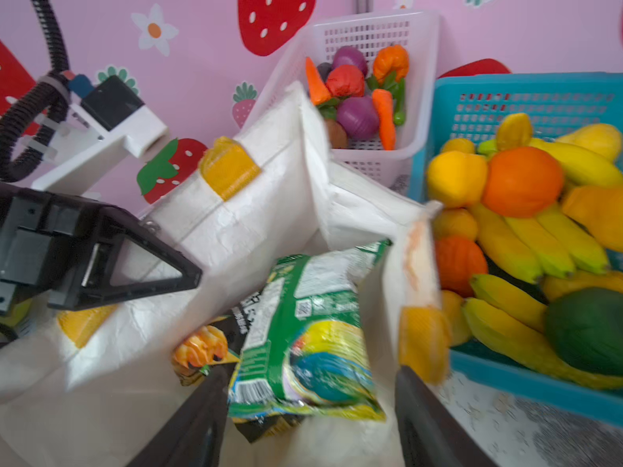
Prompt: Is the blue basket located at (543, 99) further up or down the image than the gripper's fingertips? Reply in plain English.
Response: In the image, the blue basket located at (543, 99) appears further up.

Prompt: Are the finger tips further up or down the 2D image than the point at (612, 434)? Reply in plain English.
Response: In the 2D image, the finger tips appear further up.

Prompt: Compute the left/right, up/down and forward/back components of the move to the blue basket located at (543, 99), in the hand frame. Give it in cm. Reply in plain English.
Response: 30.5cm right, 7.5cm up and 31.4cm forward in the hand's frame.

